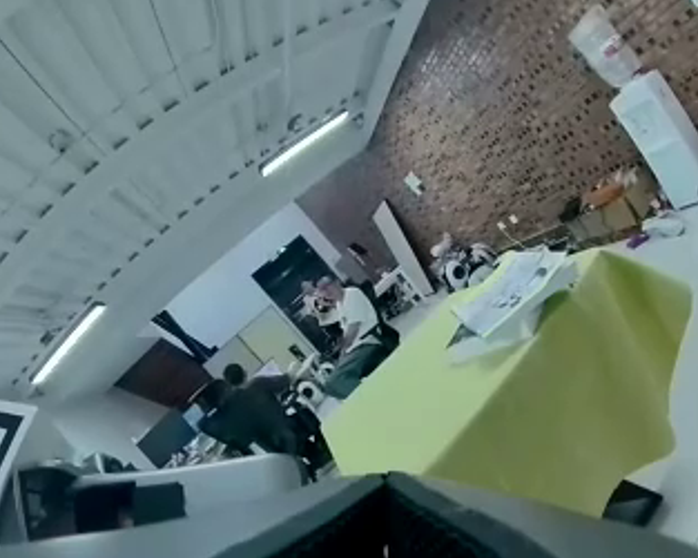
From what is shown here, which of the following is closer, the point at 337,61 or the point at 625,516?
the point at 625,516

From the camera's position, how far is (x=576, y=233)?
2.172 meters

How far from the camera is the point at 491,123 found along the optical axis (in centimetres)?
287.1

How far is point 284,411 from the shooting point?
236.2cm

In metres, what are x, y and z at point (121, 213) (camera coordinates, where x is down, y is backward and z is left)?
(-0.641, -2.887, 2.115)

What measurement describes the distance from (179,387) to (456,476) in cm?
665.4

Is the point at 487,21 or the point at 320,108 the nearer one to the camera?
the point at 487,21

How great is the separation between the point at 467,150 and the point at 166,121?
9.173ft

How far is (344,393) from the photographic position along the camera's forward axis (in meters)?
2.456

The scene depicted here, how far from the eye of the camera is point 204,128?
2.839 m

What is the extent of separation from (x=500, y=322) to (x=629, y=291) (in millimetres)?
304

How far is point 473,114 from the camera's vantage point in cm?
298.3

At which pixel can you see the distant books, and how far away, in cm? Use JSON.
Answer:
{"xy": [516, 293], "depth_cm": 51.1}

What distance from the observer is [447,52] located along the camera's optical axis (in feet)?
9.009

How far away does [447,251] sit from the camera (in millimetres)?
4565

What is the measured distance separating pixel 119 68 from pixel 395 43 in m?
2.577

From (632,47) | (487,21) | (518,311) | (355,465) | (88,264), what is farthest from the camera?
(88,264)

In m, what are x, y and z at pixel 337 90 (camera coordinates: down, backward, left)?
(-2.269, -3.865, 0.164)
